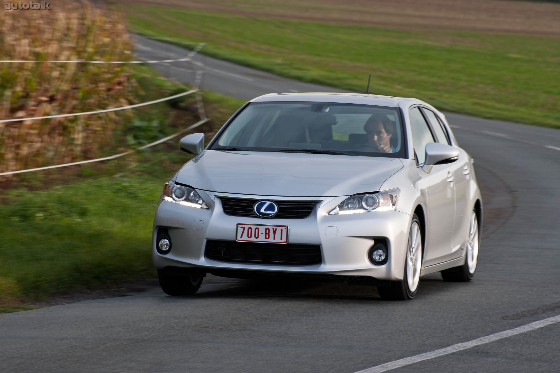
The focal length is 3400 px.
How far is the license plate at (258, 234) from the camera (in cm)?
2246.4
